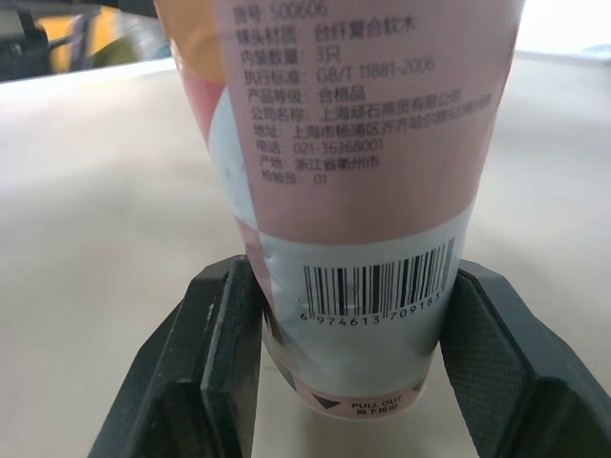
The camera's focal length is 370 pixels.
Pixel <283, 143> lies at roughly 2.2 inches from the camera.
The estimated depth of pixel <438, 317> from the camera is 2.9 inches.
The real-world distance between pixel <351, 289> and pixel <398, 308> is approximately 0.4 inches.
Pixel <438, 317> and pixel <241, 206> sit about 1.7 inches from each other.
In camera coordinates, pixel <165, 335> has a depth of 2.5 inches.
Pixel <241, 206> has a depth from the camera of 2.4 inches.
